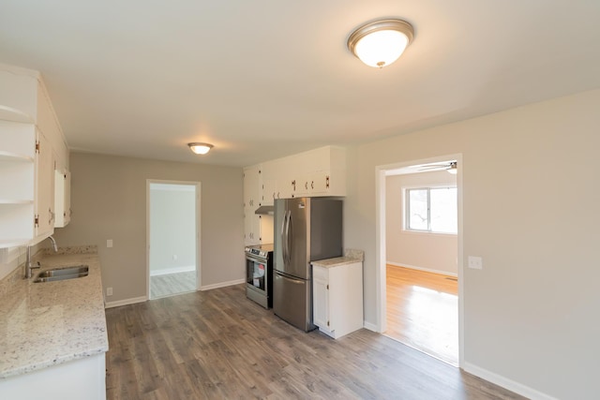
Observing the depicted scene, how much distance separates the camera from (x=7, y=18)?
1243 millimetres

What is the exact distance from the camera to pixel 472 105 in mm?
2359

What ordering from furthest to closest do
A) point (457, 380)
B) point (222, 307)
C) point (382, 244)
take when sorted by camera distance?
point (222, 307)
point (382, 244)
point (457, 380)

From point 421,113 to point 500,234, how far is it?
1322mm

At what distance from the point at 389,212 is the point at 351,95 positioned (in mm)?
6150

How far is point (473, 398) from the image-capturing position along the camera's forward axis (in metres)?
2.32

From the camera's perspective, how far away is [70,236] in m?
4.23

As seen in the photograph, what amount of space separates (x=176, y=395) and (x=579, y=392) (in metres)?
3.21

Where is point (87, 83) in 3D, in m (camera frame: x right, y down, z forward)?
(-1.47, -0.80, 1.92)

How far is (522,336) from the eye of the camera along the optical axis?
94.3 inches

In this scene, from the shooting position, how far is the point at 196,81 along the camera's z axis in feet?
6.24

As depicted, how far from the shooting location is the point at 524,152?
7.90 ft

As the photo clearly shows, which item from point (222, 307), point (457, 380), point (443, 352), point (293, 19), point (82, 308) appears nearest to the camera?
point (293, 19)

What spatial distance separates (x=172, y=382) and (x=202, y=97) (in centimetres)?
256

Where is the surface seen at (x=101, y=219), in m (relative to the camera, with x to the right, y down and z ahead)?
(-3.18, 0.32, 4.46)

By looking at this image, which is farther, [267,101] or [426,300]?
[426,300]

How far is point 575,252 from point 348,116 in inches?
83.1

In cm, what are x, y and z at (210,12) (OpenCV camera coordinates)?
(-39, -83, 122)

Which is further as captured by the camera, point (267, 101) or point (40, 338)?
point (267, 101)

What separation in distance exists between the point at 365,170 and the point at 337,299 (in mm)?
1708

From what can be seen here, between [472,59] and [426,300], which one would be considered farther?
[426,300]

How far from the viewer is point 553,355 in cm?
223

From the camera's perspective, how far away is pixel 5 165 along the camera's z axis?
1630 millimetres
